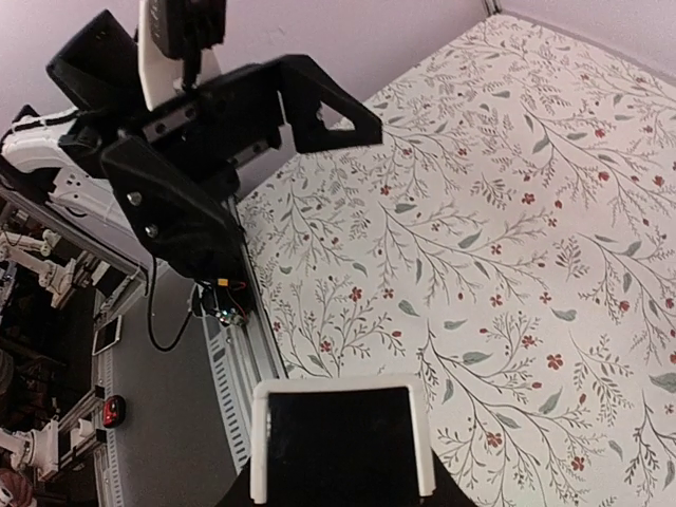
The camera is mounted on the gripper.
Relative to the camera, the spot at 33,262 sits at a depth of 971 mm.
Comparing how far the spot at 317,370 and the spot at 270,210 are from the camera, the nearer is the spot at 317,370.
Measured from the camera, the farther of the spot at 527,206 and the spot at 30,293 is the spot at 30,293.
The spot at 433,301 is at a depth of 402 mm.
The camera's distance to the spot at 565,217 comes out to 359 mm.
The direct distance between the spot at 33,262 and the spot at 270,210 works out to 1036 mm.
